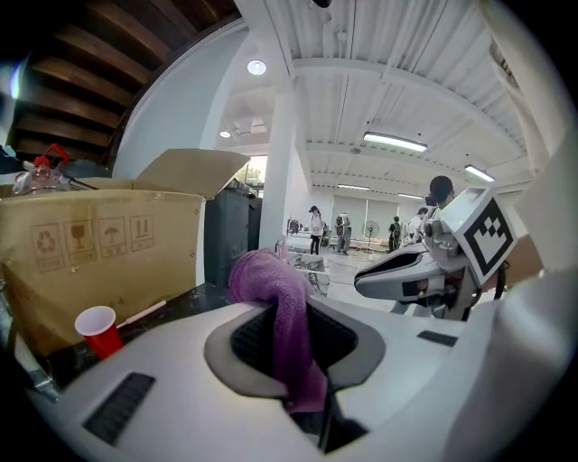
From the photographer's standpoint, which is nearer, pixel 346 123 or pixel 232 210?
pixel 232 210

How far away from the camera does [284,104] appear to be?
1244mm

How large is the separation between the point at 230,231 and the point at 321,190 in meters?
4.18

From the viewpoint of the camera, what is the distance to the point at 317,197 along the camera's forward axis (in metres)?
4.58

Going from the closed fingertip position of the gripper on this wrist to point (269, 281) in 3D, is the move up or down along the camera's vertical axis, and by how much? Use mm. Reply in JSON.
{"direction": "up", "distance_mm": 18}

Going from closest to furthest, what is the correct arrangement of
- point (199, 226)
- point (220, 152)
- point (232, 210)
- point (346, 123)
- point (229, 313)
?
point (229, 313) → point (199, 226) → point (220, 152) → point (232, 210) → point (346, 123)

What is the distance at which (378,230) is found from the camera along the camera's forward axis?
4272mm

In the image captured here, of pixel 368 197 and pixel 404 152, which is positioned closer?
pixel 404 152

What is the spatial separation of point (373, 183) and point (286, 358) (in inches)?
203.08

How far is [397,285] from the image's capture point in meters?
0.12

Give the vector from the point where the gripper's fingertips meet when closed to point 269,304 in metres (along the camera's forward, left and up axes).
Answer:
(-0.028, 0.021, 0.006)

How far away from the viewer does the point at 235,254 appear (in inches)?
38.63

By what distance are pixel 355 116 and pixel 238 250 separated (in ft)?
8.52

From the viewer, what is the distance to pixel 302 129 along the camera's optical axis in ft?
7.32

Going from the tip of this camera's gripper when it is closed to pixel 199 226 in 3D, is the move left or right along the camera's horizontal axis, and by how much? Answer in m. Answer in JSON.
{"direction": "left", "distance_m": 0.262}

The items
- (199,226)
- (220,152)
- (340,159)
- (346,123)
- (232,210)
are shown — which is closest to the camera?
(199,226)

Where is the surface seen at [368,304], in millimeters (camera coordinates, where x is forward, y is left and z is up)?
(1741, -1173, -1099)

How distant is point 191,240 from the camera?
0.32m

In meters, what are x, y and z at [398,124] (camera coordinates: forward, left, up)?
(1.550, -1.814, 1.794)

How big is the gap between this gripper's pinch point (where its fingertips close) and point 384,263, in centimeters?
14.5

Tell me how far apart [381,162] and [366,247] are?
9.131 ft

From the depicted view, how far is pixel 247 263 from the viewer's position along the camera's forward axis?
107 mm

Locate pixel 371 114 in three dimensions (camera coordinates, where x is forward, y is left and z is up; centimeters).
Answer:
(154.7, -127.9, 184.0)

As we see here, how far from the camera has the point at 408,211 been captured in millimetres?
4011

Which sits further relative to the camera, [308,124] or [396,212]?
[396,212]

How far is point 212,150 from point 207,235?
53.8 cm

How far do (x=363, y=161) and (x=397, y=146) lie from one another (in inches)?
40.67
